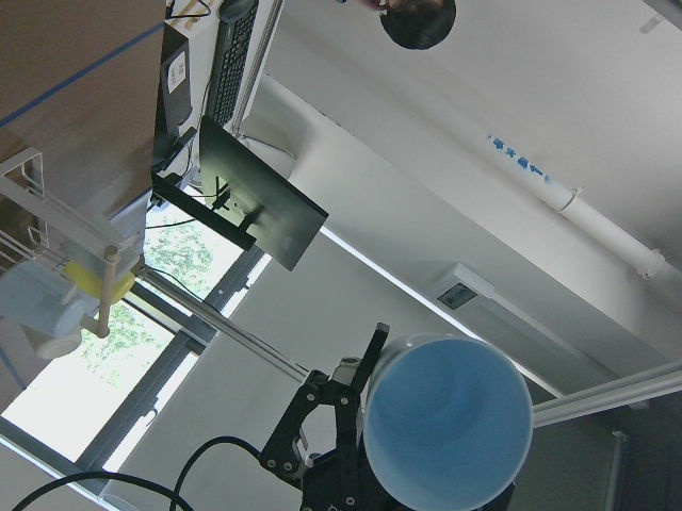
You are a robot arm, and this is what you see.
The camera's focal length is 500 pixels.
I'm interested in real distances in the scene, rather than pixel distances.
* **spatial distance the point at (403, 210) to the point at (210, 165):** 5.1 feet
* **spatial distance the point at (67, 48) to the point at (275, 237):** 2.4 feet
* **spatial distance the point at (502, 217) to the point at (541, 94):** 2.2 feet
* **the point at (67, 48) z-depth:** 1.8 feet
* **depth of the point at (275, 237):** 4.1 feet
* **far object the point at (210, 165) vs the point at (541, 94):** the point at (541, 94)
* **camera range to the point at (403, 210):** 8.3 feet
